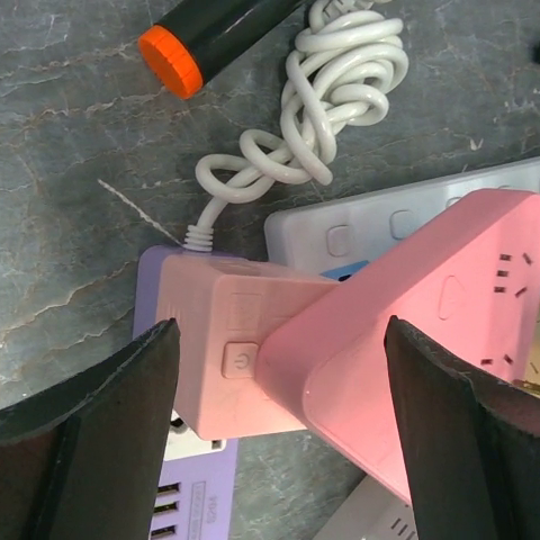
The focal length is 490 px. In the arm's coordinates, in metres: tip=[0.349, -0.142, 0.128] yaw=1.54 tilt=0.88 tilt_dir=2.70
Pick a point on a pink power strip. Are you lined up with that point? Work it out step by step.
Pink power strip: pixel (456, 280)
Where the gripper would land if it went straight down: (254, 318)
Error right in the picture ≈ 0.067 m
Error up in the picture ≈ 0.012 m
Picture right, in the arm's axes = (cos(yaw), sin(yaw)) = (cos(1.54), sin(1.54)) = (0.031, 1.000)
Picture up, in the arm's axes = (-sin(yaw), cos(yaw)) = (-1.000, 0.031)
Move = error right * picture right + error up * picture up = 0.067 * (0.031, 1.000) + 0.012 * (-1.000, 0.031) = (-0.010, 0.067) m
Goal = tip + move = (0.349, -0.142) + (-0.010, 0.067) = (0.339, -0.075) m
Length of the move = sqrt((-0.010)^2 + 0.067^2) = 0.068 m
Lined up (within 0.02 m)? 0.068 >= 0.02, so no
